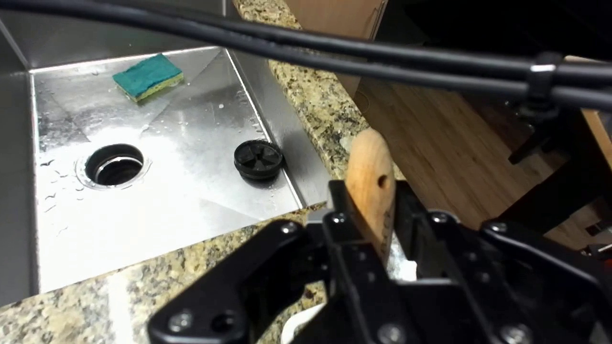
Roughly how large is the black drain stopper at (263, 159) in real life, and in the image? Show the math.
Actual span ~ 8.3 cm
Endpoints: (234, 159), (282, 159)
Apparent span = 282 - 234 = 48 px
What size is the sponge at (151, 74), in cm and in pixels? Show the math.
Actual span ~ 11.2 cm
Endpoints: (123, 90), (173, 64)
Apparent span = sqrt((173 - 123)**2 + (90 - 64)**2) = 56 px
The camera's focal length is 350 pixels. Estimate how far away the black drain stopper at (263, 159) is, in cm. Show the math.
Distance = focal length * actual span / apparent span = 350 * 8.3 / 48 = 60.5 cm
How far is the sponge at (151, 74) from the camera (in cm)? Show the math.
Distance = focal length * actual span / apparent span = 350 * 11.2 / 56 = 70.0 cm
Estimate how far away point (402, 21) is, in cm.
226.3
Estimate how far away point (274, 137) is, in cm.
65.9
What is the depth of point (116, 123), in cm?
64.5
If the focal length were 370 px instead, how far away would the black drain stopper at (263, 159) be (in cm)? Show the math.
Distance = focal length * actual span / apparent span = 370 * 8.3 / 48 = 64.0 cm
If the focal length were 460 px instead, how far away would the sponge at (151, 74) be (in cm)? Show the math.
Distance = focal length * actual span / apparent span = 460 * 11.2 / 56 = 92.0 cm
